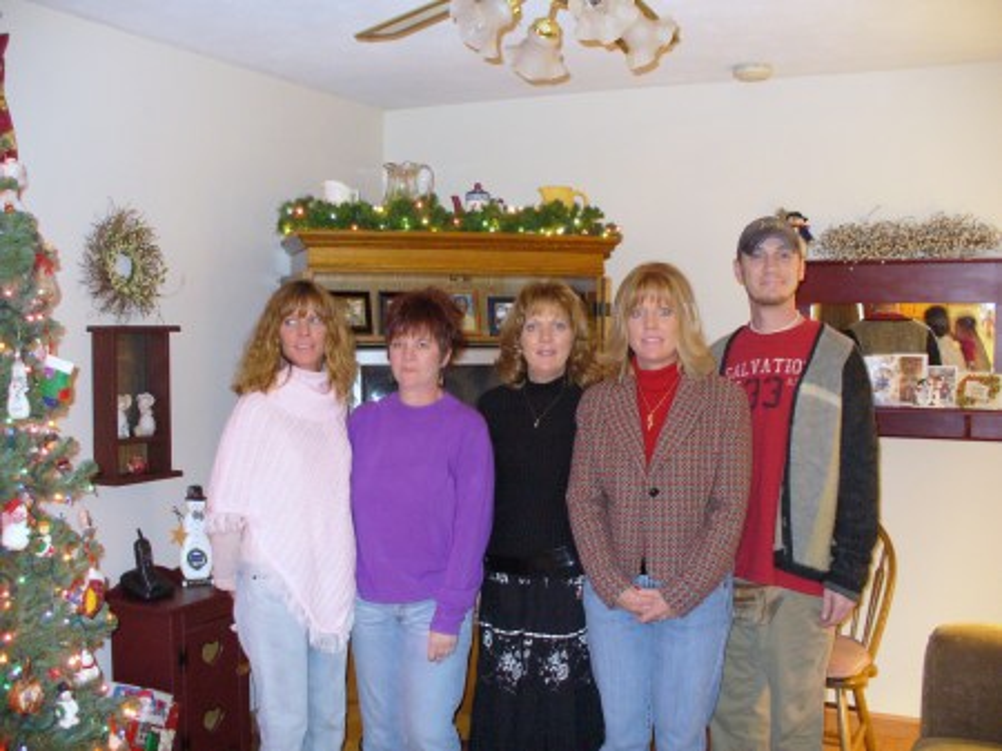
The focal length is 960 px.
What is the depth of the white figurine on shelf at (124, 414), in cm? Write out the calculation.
Edges: (125, 394), (124, 439)
Real size: about 14.9 cm
Size in the image = sqrt((125 - 124)^2 + (439 - 394)^2) = 45 px
Depth = focal length * real size / size in the image = 960 * 14.9 / 45 = 317.9 cm
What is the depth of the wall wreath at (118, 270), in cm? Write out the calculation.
Edges: (124, 207), (124, 320)
Real size: about 37.4 cm
Size in the image = 320 - 207 = 113 px
Depth = focal length * real size / size in the image = 960 * 37.4 / 113 = 317.7 cm
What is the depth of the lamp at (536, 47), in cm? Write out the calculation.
Edges: (541, 17), (541, 85)
Real size: about 14.9 cm
Size in the image = 85 - 17 = 68 px
Depth = focal length * real size / size in the image = 960 * 14.9 / 68 = 210.4 cm
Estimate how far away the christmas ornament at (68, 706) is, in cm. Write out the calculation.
Edges: (67, 689), (68, 729)
Real size: about 9.2 cm
Size in the image = sqrt((68 - 67)^2 + (729 - 689)^2) = 40 px
Depth = focal length * real size / size in the image = 960 * 9.2 / 40 = 220.8 cm
